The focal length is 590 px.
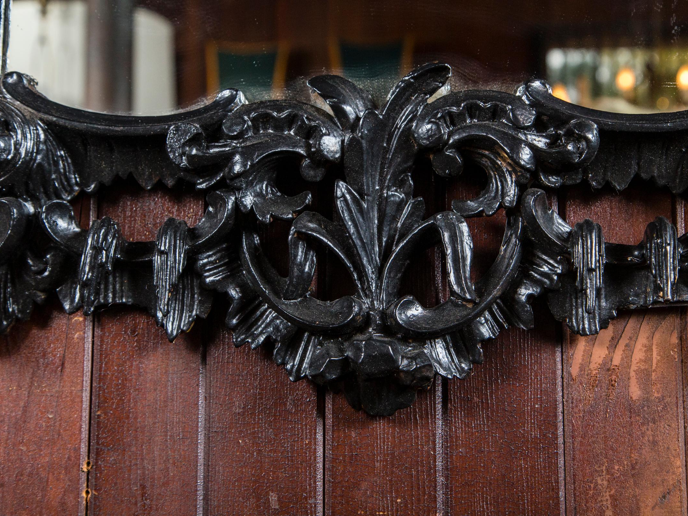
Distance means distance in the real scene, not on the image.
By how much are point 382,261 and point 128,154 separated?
237 mm

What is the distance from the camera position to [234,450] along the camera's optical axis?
1.61ft

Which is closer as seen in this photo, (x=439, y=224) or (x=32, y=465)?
(x=439, y=224)

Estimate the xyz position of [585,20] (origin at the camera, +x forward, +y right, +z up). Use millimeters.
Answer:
(484, 202, 198)

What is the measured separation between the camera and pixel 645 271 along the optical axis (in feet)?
1.46

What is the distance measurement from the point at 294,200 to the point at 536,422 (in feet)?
0.87

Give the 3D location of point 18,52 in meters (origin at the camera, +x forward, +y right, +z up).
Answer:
(0.52, -0.29, 0.18)

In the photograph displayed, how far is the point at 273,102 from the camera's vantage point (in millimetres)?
466

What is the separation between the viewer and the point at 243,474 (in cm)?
49

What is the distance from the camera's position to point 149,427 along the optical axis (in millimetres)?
500

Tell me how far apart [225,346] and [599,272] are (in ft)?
1.00

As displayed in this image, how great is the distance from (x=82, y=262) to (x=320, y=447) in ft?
0.79

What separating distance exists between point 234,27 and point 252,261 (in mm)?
207

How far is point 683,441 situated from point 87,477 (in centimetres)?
50

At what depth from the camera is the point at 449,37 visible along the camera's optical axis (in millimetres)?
485

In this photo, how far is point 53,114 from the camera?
491mm

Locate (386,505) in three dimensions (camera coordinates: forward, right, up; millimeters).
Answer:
(477, 35, -202)

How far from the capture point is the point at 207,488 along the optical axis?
1.61 feet

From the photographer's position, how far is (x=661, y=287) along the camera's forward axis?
0.41 m
